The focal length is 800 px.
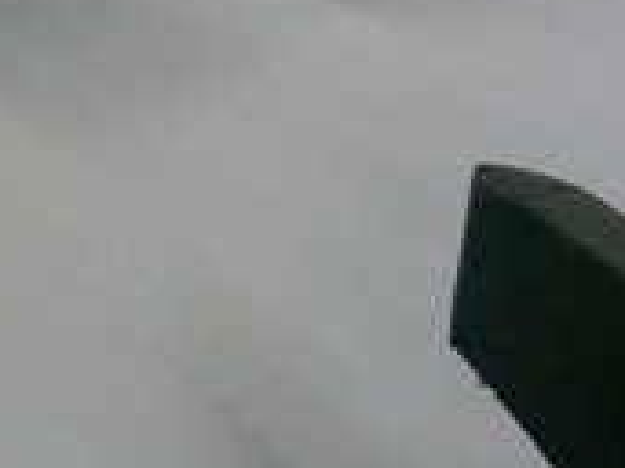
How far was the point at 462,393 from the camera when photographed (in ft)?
0.550

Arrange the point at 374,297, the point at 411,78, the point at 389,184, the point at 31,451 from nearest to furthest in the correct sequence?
1. the point at 31,451
2. the point at 374,297
3. the point at 389,184
4. the point at 411,78

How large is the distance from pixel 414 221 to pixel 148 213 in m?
0.066

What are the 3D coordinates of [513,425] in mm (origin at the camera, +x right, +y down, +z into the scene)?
(37, 37, 163)

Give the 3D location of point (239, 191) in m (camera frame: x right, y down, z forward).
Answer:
(-0.020, -0.011, 0.207)

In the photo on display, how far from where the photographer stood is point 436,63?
23.5cm

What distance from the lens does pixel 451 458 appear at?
159 mm

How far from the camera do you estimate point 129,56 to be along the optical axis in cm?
24.6

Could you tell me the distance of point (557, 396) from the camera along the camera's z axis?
0.311 feet

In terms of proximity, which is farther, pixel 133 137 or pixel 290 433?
pixel 133 137

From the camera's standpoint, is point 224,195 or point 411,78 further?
point 411,78

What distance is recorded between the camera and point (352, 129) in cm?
22.0

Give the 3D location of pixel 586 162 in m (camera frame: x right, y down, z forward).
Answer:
(0.064, -0.017, 0.207)

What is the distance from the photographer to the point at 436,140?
215 mm

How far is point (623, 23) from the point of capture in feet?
0.793

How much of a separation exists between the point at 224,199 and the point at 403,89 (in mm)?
61

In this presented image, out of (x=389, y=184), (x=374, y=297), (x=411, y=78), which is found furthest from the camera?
(x=411, y=78)

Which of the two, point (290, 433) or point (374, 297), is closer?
point (290, 433)

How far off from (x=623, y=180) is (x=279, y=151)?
81 millimetres

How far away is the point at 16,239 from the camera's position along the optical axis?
0.200 metres

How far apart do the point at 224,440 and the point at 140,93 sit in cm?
11.6

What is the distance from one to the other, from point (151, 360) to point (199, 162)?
62 mm

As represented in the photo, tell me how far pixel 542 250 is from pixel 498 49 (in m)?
0.154
